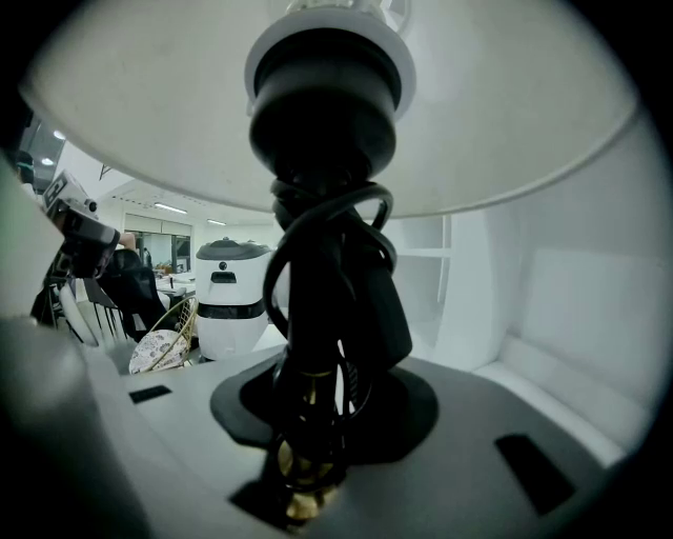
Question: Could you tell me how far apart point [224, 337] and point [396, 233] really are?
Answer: 1.181m

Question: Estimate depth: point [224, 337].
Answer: 0.902m

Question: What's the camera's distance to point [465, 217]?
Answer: 0.197m

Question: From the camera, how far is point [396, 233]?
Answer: 0.467m

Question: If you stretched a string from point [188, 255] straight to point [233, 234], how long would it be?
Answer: 1.926m

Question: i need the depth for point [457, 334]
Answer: 0.226m

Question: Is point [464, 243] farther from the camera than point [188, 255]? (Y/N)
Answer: N

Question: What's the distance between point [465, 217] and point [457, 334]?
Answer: 0.197m

